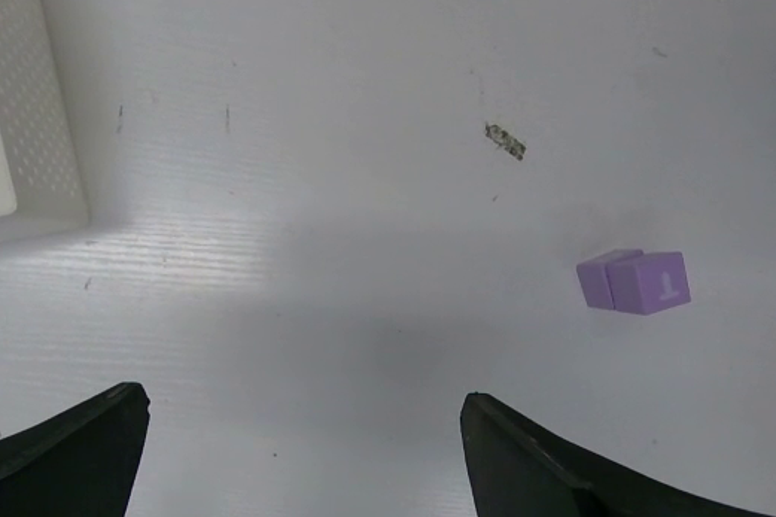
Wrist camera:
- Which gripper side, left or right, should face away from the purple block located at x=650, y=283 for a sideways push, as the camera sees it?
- Left
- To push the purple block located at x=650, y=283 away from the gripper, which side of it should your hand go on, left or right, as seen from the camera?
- Left
